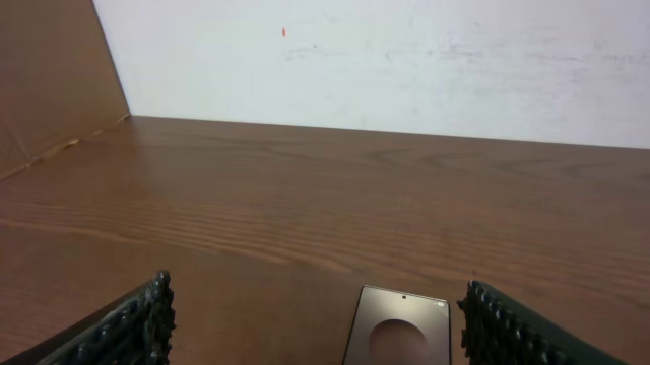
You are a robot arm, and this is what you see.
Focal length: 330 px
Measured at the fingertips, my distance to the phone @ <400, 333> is 19.5 centimeters.
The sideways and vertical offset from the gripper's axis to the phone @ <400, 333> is 5.8 centimeters to the right and 14.9 centimeters down.
